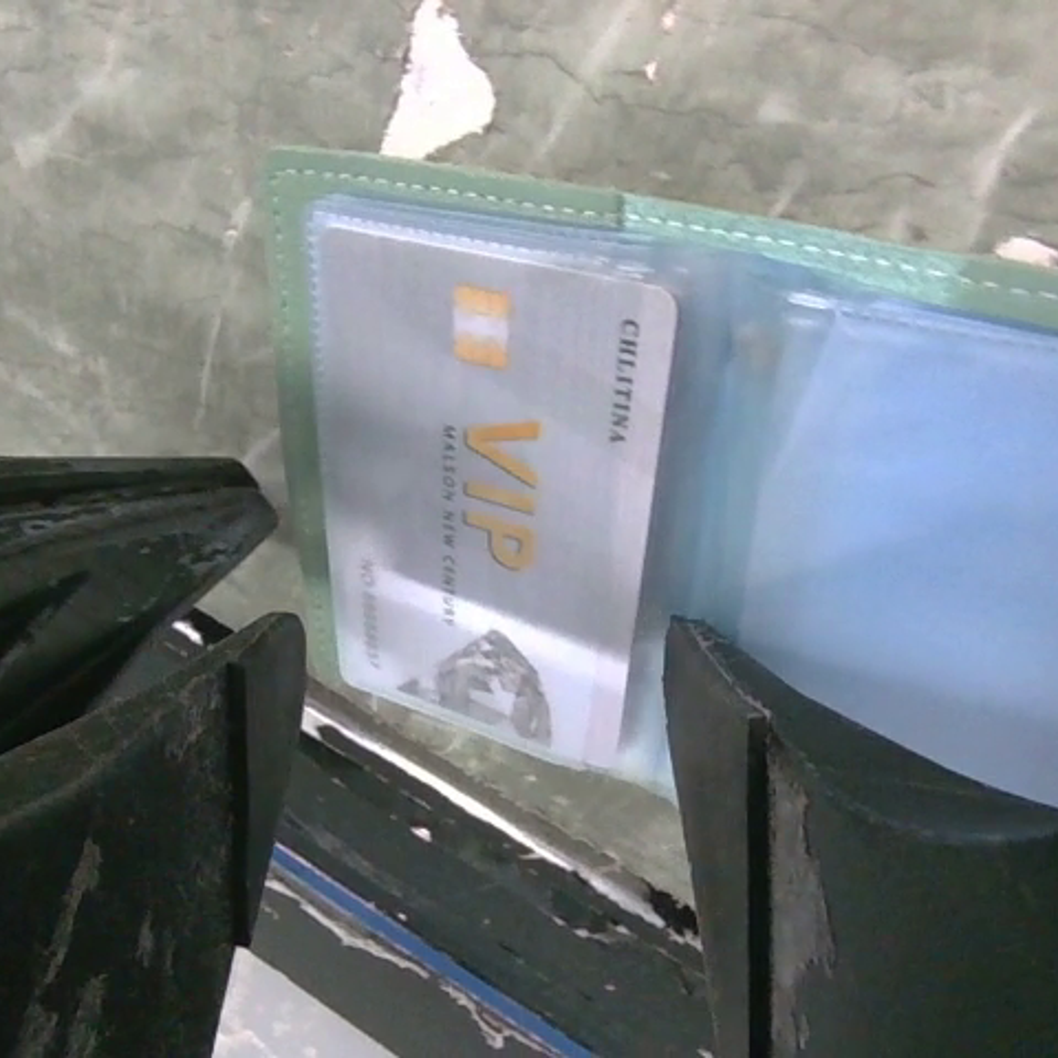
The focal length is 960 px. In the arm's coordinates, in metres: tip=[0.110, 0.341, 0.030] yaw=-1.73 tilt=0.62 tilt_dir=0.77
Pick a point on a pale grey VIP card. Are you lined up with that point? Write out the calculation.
Pale grey VIP card: pixel (492, 353)
Spot straight below the gripper: (517, 610)
Error right in the image ~ -0.003 m
Error up in the image ~ 0.044 m
Image right, in the arm's axes = (cos(yaw), sin(yaw)) = (cos(-1.73), sin(-1.73)) = (-0.159, -0.987)
Image up, in the arm's axes = (-sin(yaw), cos(yaw)) = (0.987, -0.159)
Move = error right * image right + error up * image up = -0.003 * (-0.159, -0.987) + 0.044 * (0.987, -0.159) = (0.044, -0.004) m
Target = tip + move = (0.110, 0.341) + (0.044, -0.004) = (0.154, 0.337) m
Distance to move = sqrt(0.044**2 + (-0.004)**2) = 0.044 m
Lined up (within 0.02 m)? 0.044 >= 0.02, so no
